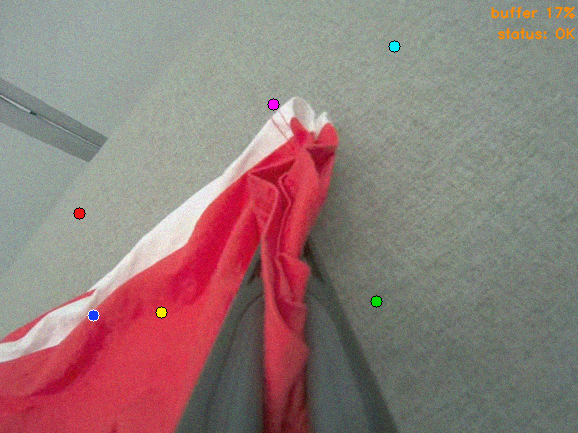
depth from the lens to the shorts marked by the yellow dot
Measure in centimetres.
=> 15.1
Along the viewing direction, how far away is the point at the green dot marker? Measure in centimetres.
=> 10.7
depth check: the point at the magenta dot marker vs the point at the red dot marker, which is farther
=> point at the red dot marker
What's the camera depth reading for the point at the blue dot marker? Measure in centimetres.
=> 16.1
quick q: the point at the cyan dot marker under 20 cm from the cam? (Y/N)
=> Y.
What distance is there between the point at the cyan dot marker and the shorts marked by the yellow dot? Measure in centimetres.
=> 17.8
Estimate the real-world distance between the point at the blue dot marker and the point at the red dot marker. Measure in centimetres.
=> 15.3
